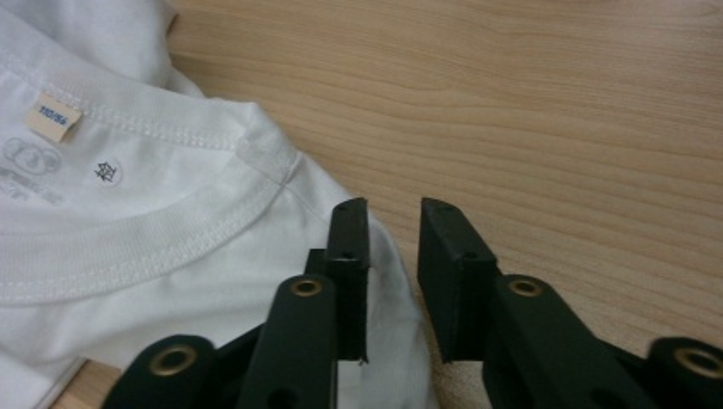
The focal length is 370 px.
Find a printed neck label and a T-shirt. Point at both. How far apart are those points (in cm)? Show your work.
Printed neck label: at (52, 118), depth ≈ 14.4 cm
T-shirt: at (166, 208), depth ≈ 12.6 cm
Gap across the image ≈ 6.5 cm
Depth gap = 14.4 − 12.6 = 1.8 cm
Distance = √(gap across the image² + depth gap²) = √(6.5² + 1.8²) = 6.7 cm
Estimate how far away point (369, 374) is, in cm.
8.5
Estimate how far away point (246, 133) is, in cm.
14.2
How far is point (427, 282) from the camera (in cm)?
9.2
